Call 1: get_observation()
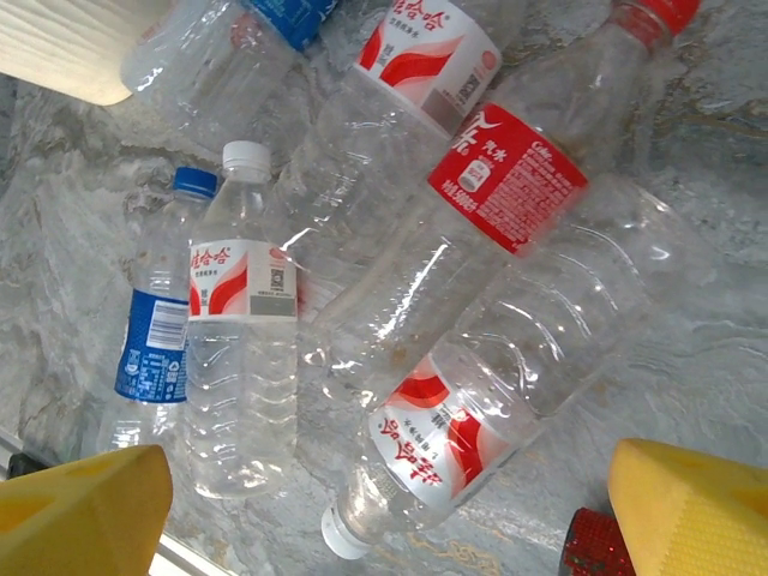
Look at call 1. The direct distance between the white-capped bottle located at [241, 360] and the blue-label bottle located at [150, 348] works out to 8.6 cm.
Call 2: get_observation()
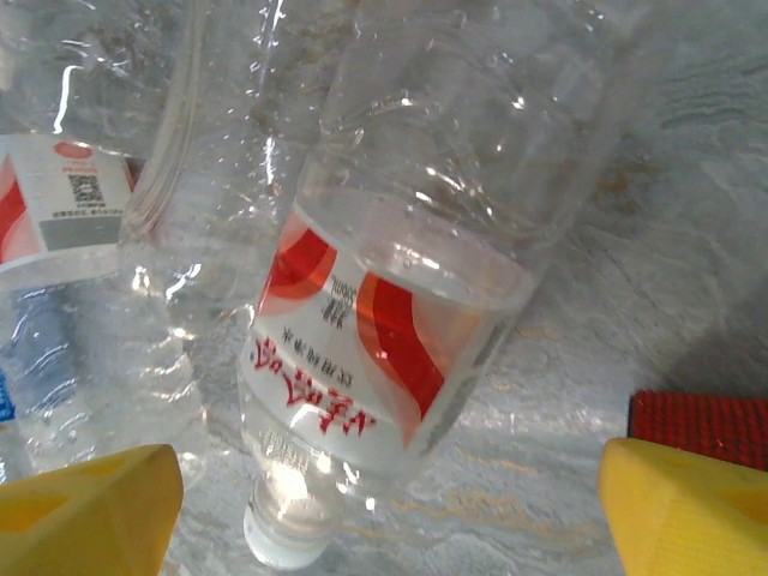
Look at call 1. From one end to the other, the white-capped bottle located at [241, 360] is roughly 23.8 cm.
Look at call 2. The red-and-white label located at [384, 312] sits 9.7 cm from the camera.
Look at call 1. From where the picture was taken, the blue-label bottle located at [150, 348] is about 32.9 cm away.
